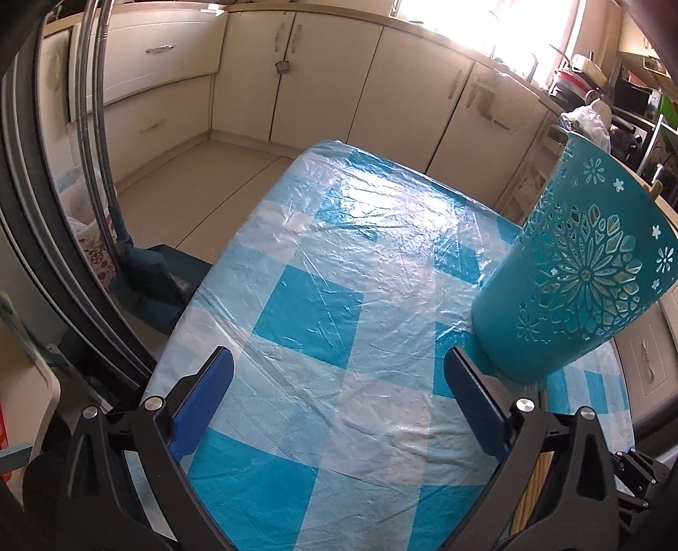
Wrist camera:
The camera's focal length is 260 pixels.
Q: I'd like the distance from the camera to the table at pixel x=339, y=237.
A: The depth is 0.203 metres.
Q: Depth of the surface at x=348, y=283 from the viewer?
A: Roughly 0.175 metres.
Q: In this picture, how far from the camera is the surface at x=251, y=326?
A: That's 0.135 metres.
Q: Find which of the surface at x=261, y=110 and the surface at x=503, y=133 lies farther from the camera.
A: The surface at x=261, y=110.
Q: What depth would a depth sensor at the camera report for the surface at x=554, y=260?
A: Around 0.109 metres.
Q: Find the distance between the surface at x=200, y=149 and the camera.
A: The surface at x=200, y=149 sits about 1.072 metres away.
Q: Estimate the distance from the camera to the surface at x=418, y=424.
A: 0.121 metres or so.
